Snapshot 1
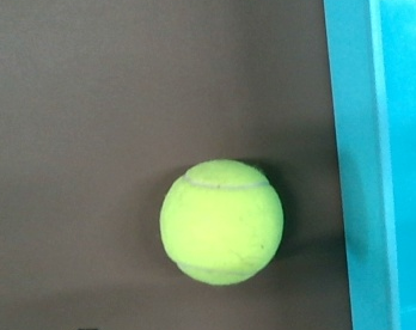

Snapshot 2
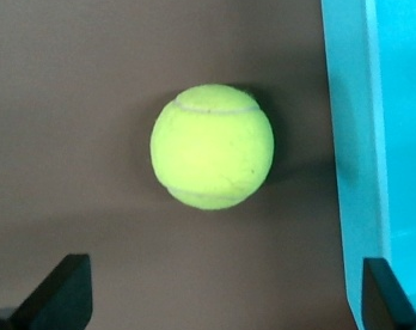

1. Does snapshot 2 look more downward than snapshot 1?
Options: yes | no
yes
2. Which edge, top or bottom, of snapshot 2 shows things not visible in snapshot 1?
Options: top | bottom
bottom
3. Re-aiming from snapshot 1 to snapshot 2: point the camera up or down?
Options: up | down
down
